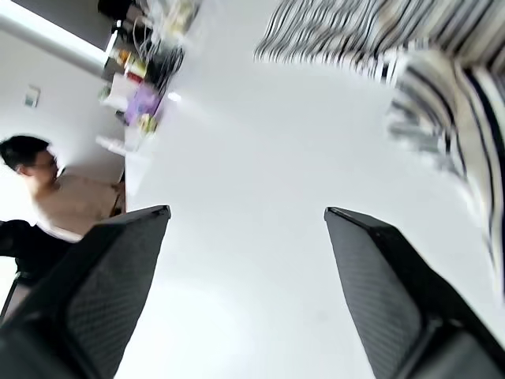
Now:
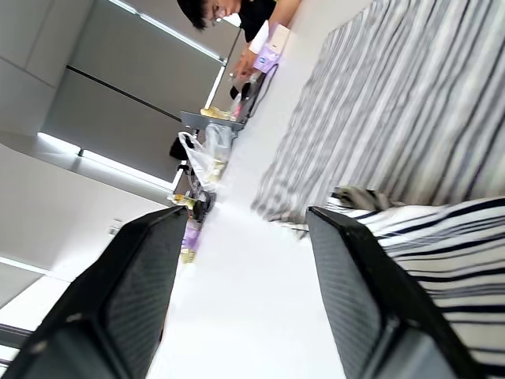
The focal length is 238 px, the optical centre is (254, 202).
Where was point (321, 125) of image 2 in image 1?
out of view
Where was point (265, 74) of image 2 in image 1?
out of view
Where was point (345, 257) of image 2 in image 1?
on the gripper
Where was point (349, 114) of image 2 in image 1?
out of view
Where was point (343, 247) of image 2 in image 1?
on the gripper
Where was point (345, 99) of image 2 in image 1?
out of view
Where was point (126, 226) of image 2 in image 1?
on the gripper
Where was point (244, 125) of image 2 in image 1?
out of view
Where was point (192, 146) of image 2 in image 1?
out of view
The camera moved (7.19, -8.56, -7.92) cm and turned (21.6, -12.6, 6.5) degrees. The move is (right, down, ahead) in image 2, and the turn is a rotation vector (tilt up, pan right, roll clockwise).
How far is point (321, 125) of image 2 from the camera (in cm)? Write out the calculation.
Same point in image 1: out of view, so can't triangulate
Depth by eye ≈ 32.7 cm
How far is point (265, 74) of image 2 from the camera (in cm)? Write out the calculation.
Same point in image 1: out of view, so can't triangulate
Depth by eye ≈ 93.0 cm
